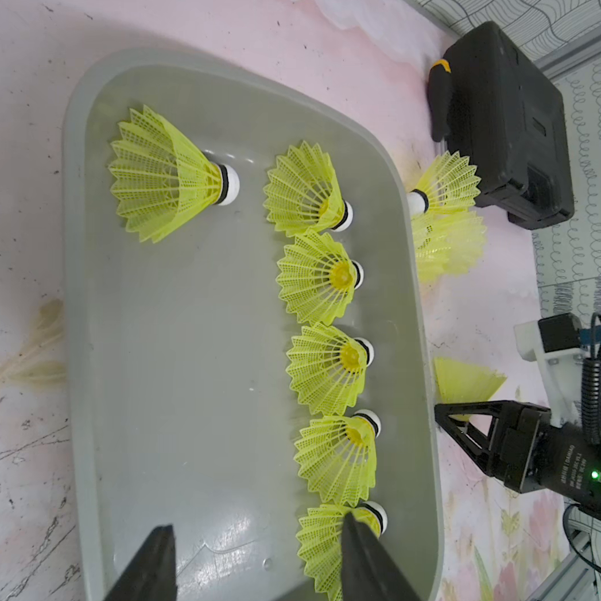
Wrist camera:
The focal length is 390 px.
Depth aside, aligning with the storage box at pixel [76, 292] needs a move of 3.0 inches left and 1.1 inches up.
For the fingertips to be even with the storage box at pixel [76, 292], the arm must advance 3.5 inches.
